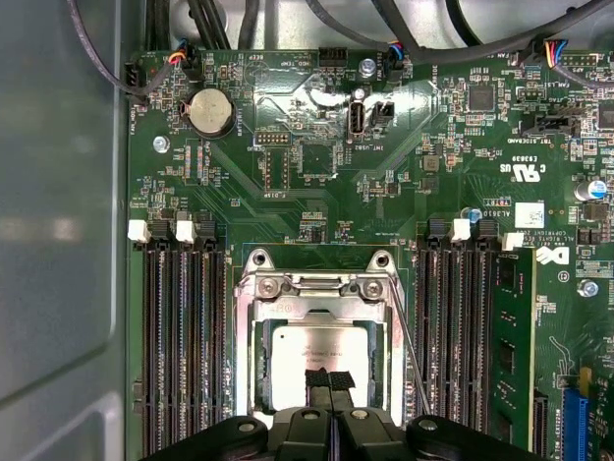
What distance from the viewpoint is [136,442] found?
17.8cm

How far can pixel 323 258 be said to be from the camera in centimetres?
17.7

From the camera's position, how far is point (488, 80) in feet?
0.578

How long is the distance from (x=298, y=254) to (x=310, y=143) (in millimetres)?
51

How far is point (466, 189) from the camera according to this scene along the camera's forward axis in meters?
0.176

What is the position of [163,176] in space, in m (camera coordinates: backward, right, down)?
(-0.180, -0.067, -0.025)

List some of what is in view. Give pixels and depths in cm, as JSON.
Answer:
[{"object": "cpu cover", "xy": [320, 288], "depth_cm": 17.1}]

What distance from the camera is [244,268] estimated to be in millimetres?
178

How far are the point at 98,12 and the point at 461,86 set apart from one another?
0.159m

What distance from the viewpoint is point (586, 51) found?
0.576 feet

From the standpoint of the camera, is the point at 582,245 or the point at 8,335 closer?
the point at 8,335

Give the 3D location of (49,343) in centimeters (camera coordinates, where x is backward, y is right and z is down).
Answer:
(-13.2, -8.9, 3.9)

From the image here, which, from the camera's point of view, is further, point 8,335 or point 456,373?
point 456,373

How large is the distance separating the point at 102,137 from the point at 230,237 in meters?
0.069

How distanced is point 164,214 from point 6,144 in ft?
0.235

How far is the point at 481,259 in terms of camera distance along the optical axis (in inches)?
6.69

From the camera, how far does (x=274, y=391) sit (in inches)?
6.67
